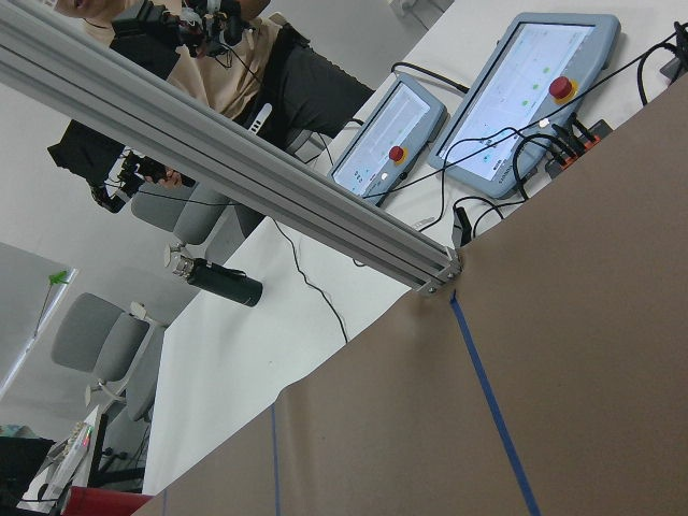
Say the depth of point (491, 491). I need it in metres. Digits only. 0.487
Determine the additional camera distance of point (342, 444) over point (363, 226). I need it in metres. Digits only. 0.131
Work out how far point (120, 361) is from point (388, 137). I need it in metres. Digits only. 2.388
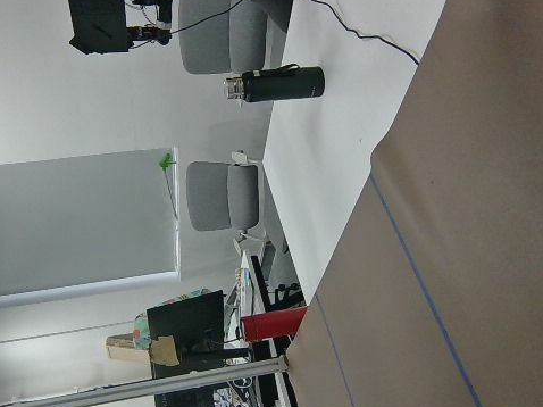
Say the depth of point (439, 293). I need it in metres. Digits only. 0.672
Determine the additional camera distance of point (440, 177) over point (526, 16). I need it in metres. Digits only. 0.160
Work out how far point (526, 16) is from point (234, 50). I need it in metres. Digits only. 2.242
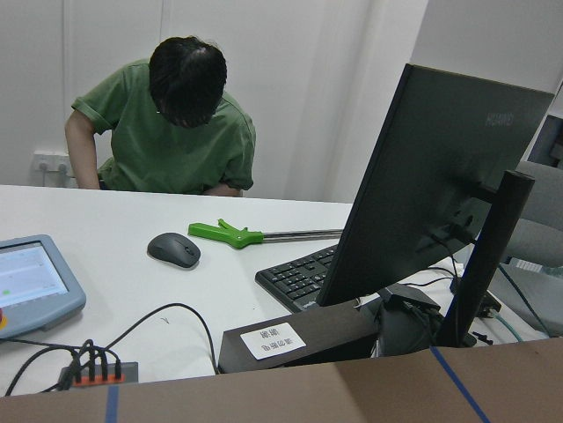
Say the depth of point (138, 239). I need it in metres. Digits only. 0.842
Determine the additional camera distance of point (40, 47) over point (40, 227). I need it in metres. Digits only. 1.029
Work out how far point (291, 166) is from point (179, 120). I need it in metres. Digits only. 1.488
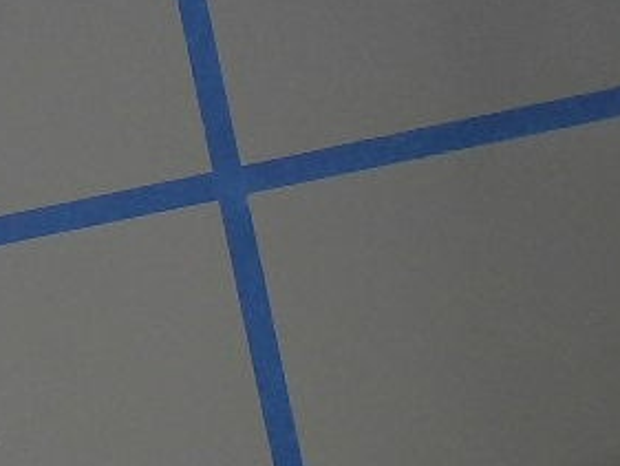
Say the depth of point (532, 438). I need it in metres. Digits only. 0.353
Work out how far point (420, 18) is from point (221, 369). I need it in metres. Digits only. 0.137
